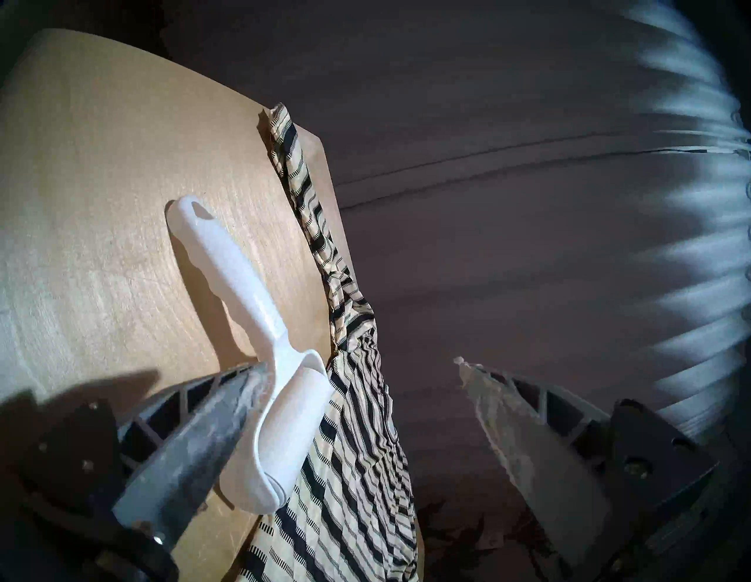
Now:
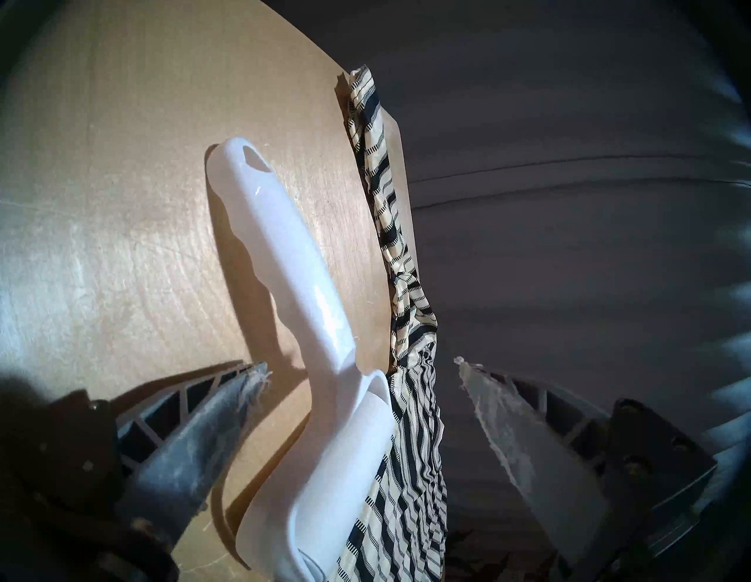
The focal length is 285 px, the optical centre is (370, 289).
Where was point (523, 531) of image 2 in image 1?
[492, 494]
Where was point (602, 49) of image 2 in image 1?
[515, 41]
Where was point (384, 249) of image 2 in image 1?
[315, 254]
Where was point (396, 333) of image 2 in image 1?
[334, 323]
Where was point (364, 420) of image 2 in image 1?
[303, 386]
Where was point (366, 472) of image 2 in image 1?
[310, 422]
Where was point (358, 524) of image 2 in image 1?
[317, 478]
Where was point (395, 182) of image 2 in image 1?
[321, 193]
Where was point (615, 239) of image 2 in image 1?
[533, 218]
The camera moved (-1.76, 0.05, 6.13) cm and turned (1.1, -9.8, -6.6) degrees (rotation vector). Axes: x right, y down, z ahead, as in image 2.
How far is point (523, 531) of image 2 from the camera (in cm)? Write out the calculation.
Match in image 1: (492, 494)
Lens distortion: too large to triangulate
Depth ≈ 123.0 cm
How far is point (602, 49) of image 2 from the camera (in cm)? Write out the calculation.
Match in image 1: (515, 41)
Lens distortion: too large to triangulate
Depth ≈ 66.7 cm
